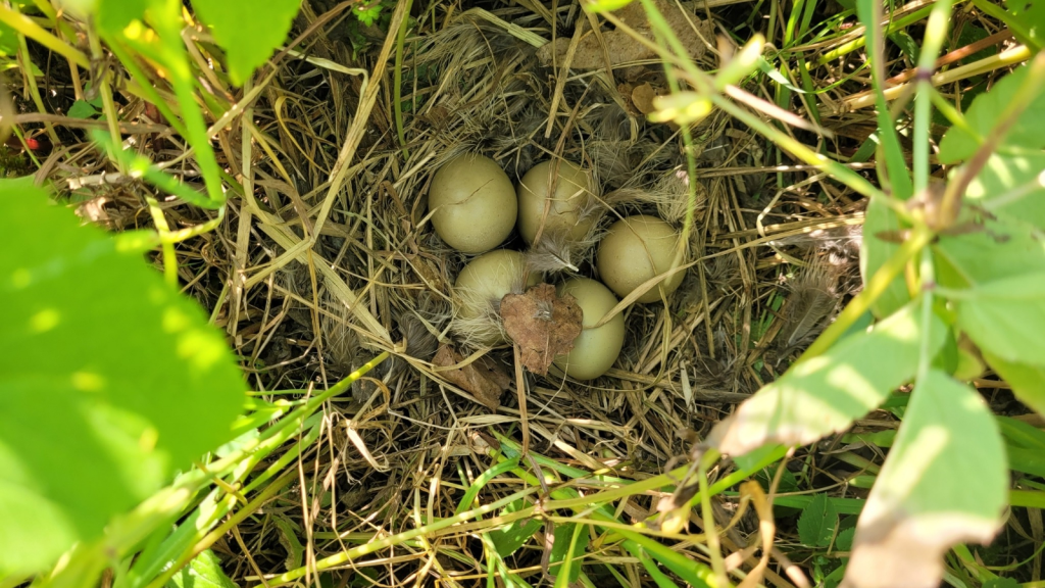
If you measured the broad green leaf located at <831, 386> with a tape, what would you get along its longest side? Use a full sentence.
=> A ruler laid along the broad green leaf located at <831, 386> would read about 83 millimetres.
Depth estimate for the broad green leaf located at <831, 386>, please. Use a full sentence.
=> From the viewpoint of this photo, the broad green leaf located at <831, 386> is 259 millimetres away.
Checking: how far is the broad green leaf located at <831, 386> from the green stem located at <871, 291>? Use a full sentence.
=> A string stretched from the broad green leaf located at <831, 386> to the green stem located at <871, 291> would measure 41 millimetres.
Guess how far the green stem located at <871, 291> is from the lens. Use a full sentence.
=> Along the camera's viewing axis, the green stem located at <871, 291> is 277 millimetres out.
